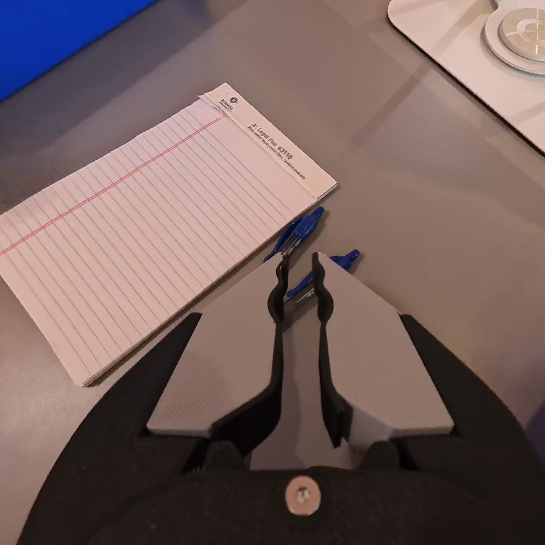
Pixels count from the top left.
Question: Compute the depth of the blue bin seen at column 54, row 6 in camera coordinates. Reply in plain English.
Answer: The distance between the lens and the blue bin seen at column 54, row 6 is 10.1 inches.

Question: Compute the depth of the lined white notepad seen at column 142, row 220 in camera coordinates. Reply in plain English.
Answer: The distance between the lens and the lined white notepad seen at column 142, row 220 is 8.7 inches.

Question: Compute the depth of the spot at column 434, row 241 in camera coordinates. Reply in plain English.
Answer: The distance between the lens and the spot at column 434, row 241 is 8.0 inches.

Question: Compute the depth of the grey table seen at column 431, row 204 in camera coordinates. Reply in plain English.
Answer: The distance between the lens and the grey table seen at column 431, row 204 is 8.4 inches.

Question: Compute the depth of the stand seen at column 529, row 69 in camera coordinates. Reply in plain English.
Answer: The distance between the lens and the stand seen at column 529, row 69 is 9.5 inches.

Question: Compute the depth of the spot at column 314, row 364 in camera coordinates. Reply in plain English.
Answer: The distance between the lens and the spot at column 314, row 364 is 7.0 inches.

